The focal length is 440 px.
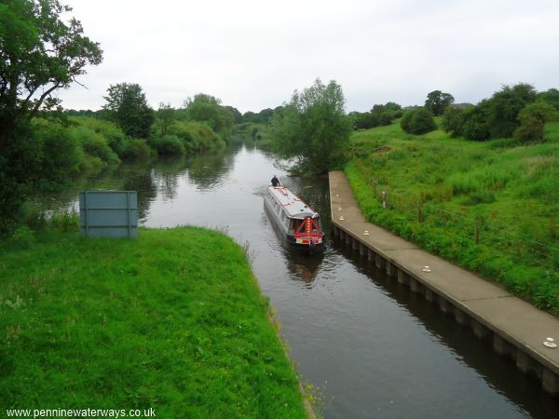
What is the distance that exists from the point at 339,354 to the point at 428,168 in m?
27.4

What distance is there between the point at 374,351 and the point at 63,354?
896 cm

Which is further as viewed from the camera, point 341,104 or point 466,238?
point 341,104

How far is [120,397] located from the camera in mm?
7426

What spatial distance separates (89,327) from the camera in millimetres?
9273

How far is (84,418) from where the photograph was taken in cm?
671

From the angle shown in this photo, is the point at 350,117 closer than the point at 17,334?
No

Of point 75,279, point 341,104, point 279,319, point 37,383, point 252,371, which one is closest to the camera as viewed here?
point 37,383

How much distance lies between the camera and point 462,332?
14695mm

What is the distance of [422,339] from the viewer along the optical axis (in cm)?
1455

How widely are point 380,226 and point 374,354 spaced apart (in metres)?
13.3

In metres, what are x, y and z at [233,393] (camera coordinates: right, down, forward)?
(-0.90, 3.58, 8.48)

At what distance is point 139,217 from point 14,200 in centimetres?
1632

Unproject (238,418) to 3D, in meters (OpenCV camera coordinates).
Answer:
(-0.72, 3.72, 7.75)

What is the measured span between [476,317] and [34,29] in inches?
619

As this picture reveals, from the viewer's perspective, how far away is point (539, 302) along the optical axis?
1355 centimetres

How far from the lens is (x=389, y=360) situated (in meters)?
13.0

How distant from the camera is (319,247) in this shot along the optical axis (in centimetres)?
2327

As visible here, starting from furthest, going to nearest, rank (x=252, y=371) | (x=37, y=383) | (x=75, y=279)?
(x=75, y=279), (x=252, y=371), (x=37, y=383)

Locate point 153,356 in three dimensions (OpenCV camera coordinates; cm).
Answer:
(-256, 298, 884)

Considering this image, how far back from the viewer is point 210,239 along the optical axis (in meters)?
19.7

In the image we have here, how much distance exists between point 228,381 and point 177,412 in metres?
1.53

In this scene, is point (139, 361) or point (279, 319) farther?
point (279, 319)
